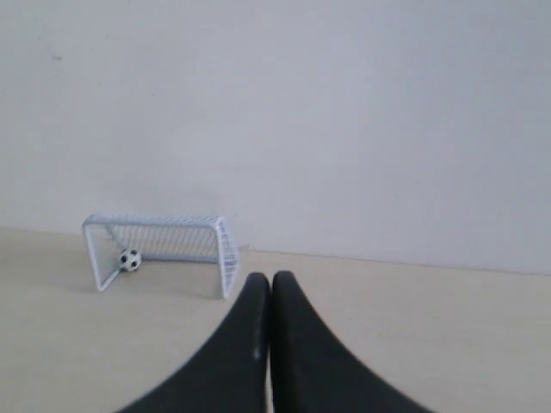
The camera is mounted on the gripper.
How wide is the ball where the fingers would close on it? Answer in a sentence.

Measured across, the ball comes to 1.4 inches.

